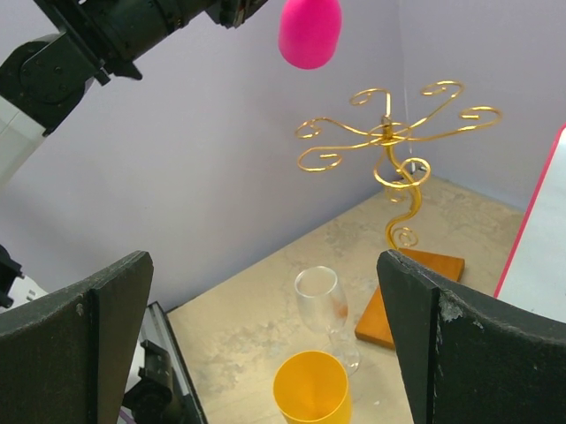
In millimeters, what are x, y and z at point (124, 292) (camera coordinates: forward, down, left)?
(119, 26, 50)

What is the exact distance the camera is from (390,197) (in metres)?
0.932

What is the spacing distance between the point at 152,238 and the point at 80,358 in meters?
0.715

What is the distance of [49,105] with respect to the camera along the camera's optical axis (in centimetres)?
31.1

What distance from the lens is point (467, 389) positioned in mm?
86

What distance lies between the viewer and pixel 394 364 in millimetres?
583

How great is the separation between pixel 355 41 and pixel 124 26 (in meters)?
0.624

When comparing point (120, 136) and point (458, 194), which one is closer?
point (120, 136)

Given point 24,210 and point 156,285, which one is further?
point 156,285

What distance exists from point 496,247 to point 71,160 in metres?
0.779

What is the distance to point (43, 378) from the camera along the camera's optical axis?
0.076 metres

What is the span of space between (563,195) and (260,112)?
52.6cm

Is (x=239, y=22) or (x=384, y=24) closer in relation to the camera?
(x=239, y=22)

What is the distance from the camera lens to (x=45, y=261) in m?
0.690

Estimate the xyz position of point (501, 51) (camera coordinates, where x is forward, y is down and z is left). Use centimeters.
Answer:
(68.2, -28.0, -38.1)

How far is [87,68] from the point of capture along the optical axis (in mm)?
302

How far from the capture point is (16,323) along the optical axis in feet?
0.248

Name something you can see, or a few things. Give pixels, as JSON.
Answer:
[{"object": "wine glass rack", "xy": [386, 133]}]
